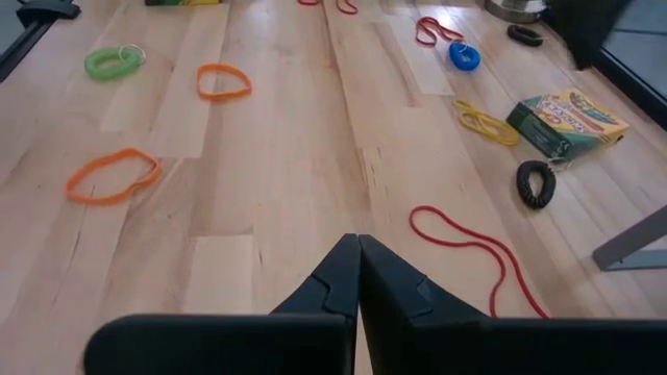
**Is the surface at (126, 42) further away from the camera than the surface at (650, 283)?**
Yes.

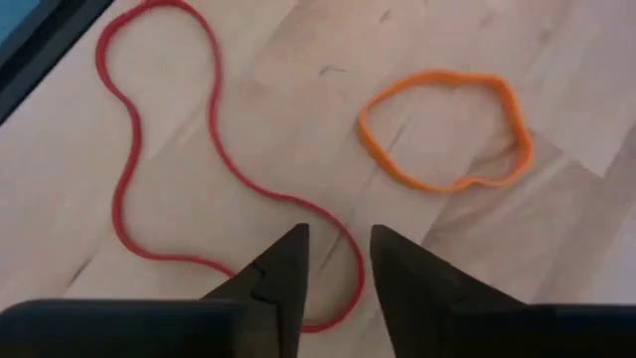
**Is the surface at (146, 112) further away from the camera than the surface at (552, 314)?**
Yes.

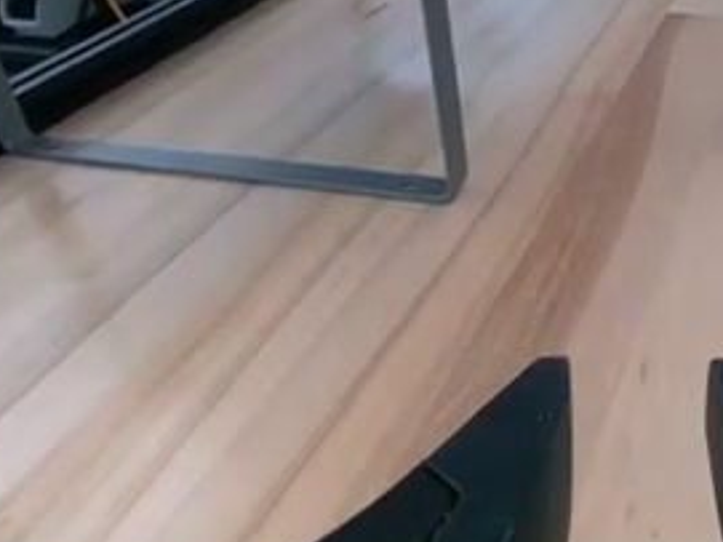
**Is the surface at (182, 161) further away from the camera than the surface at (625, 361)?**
Yes.

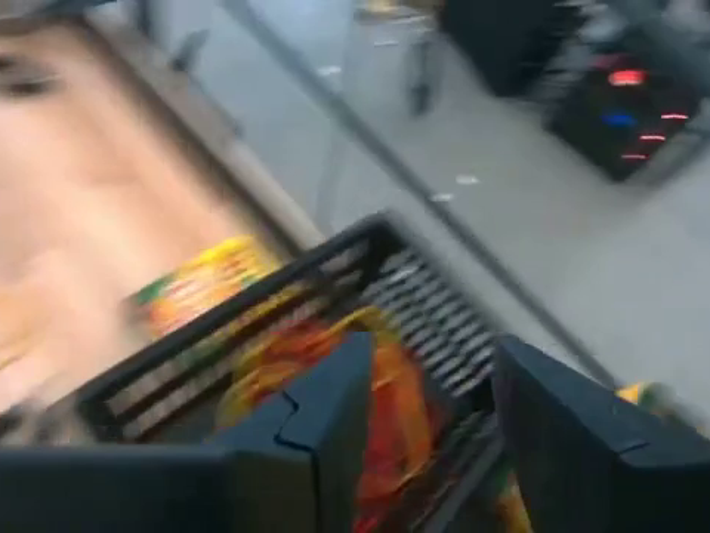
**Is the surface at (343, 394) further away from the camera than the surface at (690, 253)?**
No.

